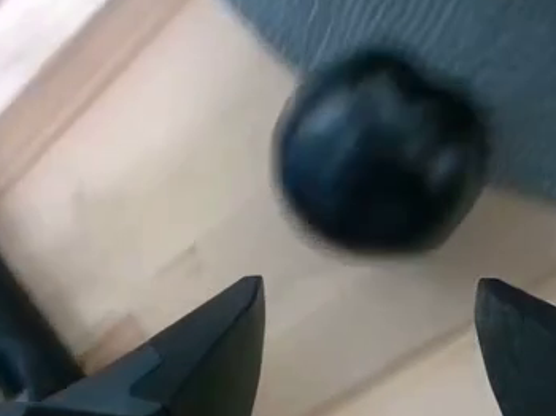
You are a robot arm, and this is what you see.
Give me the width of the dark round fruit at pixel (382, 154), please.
Close to 5.4 cm.

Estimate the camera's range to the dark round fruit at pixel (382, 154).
Roughly 12.0 cm.

